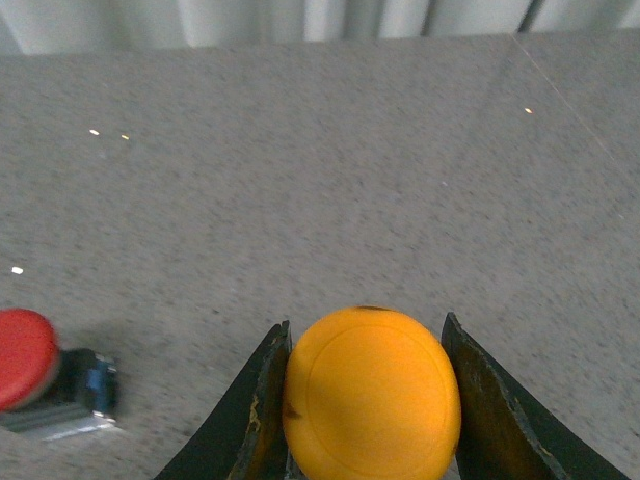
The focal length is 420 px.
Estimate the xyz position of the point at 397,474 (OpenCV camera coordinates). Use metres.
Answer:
(0.014, 0.041, 0.072)

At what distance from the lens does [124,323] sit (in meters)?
0.23

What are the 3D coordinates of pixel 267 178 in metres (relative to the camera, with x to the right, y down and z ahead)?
(-0.038, -0.045, 0.305)

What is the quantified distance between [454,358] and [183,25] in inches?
16.03

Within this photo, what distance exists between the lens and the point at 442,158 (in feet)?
1.10

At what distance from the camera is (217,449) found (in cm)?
6.2

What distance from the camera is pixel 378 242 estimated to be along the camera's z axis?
278mm

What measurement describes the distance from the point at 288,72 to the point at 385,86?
0.09m

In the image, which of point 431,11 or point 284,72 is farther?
point 431,11

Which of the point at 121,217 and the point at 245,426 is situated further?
the point at 121,217

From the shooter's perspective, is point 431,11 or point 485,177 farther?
point 431,11

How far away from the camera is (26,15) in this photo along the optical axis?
13.69 inches

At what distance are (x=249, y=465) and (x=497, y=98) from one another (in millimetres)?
414

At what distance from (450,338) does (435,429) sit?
0.02 m

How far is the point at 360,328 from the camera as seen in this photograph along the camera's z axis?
0.275ft

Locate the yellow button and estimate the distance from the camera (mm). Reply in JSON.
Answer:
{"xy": [372, 397], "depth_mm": 77}

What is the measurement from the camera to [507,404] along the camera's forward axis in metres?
0.07

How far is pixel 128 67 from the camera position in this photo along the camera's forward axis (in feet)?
1.24
